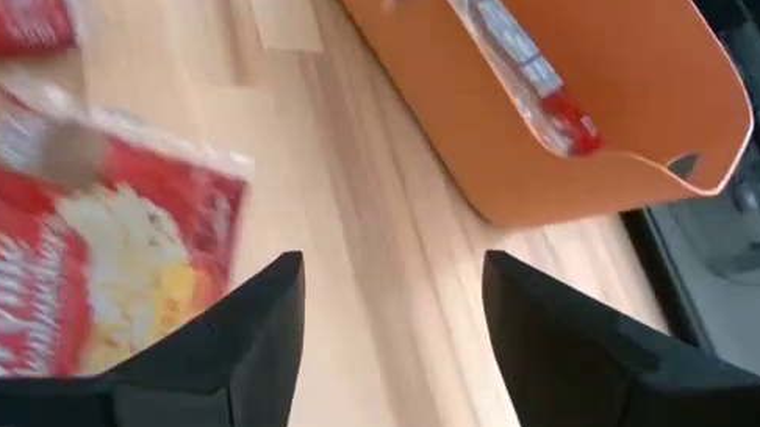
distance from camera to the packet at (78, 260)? 18.1 cm
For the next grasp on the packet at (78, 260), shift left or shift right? left
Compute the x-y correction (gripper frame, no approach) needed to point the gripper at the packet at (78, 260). 10.8 cm to the left, 3.3 cm down
